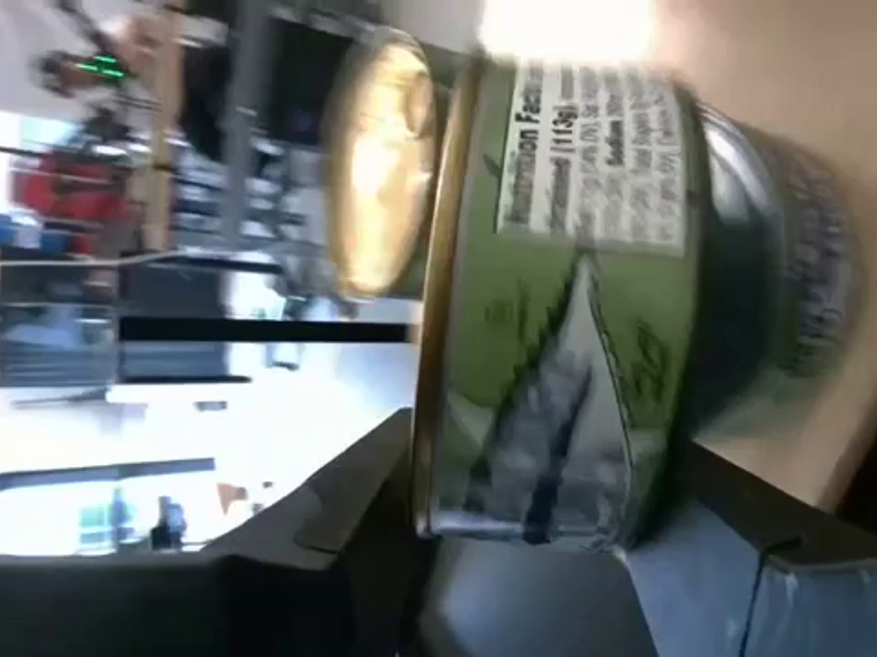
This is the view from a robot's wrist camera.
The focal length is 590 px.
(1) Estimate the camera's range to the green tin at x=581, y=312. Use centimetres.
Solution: 7.5 centimetres.
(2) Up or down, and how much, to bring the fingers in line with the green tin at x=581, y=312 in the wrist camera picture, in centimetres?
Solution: Up 3.2 centimetres.
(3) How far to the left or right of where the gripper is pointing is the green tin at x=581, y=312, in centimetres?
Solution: Right 0.5 centimetres.
